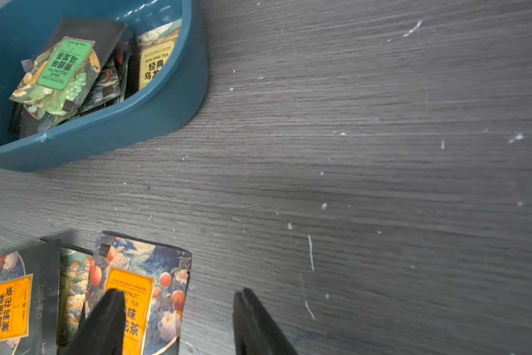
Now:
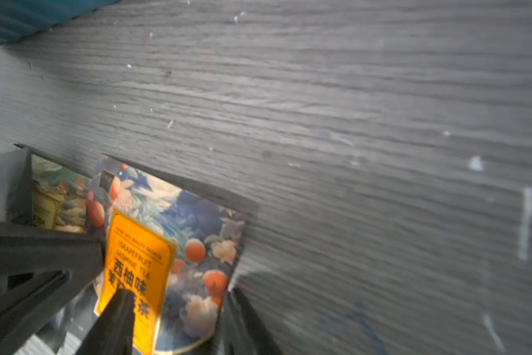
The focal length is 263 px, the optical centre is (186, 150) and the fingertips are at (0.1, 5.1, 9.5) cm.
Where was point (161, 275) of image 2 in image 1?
[146, 301]
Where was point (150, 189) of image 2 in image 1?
[136, 249]
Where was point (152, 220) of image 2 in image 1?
[138, 267]
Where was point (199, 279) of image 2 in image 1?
[169, 298]
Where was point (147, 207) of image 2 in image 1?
[135, 260]
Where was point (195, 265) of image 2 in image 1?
[166, 288]
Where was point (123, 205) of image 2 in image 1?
[117, 262]
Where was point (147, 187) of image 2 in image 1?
[133, 248]
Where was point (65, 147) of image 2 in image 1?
[79, 238]
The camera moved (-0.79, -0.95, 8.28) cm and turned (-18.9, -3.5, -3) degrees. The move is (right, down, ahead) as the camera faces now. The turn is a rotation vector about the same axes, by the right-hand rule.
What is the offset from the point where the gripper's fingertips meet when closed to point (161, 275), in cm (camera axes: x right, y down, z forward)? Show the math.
Match in image 1: (146, 301)
Lens distortion: small, but non-square pixels can throw off triangulation
Depth by eye: about 9.9 cm
Right of the camera: about -0.9 cm
Down from the camera: about 4.4 cm
From the fingertips = (right, down, depth) - fingertips = (-0.9, 4.4, 9.9) - (0.1, 5.1, 9.5) = (-1.0, -0.7, 0.4) cm
Between the fingers? maybe
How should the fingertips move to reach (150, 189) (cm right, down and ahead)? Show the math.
Match in image 1: (136, 249)
Lens distortion: small, but non-square pixels can throw off triangulation
Depth by eye: about 10.8 cm
Right of the camera = (x - centre x) * depth / focal length = (150 - 186) * 10.8 / 263 = -1.5 cm
Down from the camera = (y - centre y) * depth / focal length = (189 - 150) * 10.8 / 263 = 1.6 cm
From the fingertips = (right, down, depth) - fingertips = (-1.5, 1.6, 10.8) - (0.1, 5.1, 9.5) = (-1.6, -3.5, 1.3) cm
Between the fingers? no
